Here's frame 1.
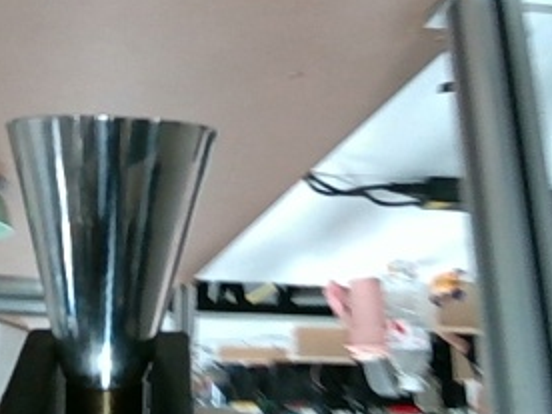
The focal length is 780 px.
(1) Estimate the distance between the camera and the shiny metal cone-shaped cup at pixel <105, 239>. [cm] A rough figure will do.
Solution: Approximately 13 cm.
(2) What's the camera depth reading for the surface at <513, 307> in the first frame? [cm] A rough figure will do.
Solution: Approximately 48 cm.
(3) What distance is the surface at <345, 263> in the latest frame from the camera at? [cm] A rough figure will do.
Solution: Approximately 148 cm.
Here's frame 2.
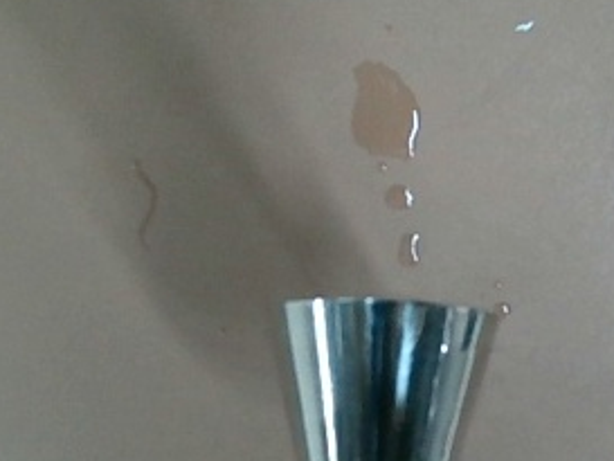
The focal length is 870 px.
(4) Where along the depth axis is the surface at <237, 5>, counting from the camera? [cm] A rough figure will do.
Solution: Approximately 30 cm.
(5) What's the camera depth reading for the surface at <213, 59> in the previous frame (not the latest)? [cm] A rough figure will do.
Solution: Approximately 62 cm.
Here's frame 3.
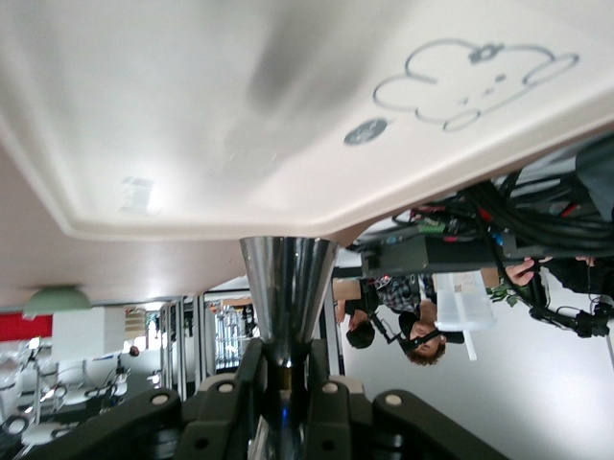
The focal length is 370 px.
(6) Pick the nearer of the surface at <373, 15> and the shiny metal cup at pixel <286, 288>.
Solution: The surface at <373, 15>.
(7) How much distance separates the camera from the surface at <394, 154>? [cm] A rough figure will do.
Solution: Approximately 21 cm.
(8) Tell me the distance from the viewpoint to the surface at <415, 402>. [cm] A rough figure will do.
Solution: Approximately 11 cm.
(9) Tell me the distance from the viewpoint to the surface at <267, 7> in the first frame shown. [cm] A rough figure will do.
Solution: Approximately 54 cm.
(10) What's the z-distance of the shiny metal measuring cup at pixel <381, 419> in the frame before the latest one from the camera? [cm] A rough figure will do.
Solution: Approximately 13 cm.
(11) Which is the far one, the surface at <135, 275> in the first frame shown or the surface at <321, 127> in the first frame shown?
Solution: The surface at <321, 127> in the first frame shown.
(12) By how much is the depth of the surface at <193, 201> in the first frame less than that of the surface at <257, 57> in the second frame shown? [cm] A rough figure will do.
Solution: 16 cm.
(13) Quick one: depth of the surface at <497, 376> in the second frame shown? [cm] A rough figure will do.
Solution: Approximately 34 cm.
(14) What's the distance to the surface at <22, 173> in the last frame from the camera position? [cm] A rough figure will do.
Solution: Approximately 19 cm.
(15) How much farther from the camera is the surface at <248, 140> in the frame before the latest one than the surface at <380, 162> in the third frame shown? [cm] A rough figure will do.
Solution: 10 cm.
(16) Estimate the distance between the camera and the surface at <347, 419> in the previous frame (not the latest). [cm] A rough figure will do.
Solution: Approximately 13 cm.
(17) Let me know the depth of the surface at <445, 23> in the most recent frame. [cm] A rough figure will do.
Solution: Approximately 11 cm.
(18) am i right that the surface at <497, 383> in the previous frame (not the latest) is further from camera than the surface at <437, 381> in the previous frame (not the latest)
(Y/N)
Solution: Y.
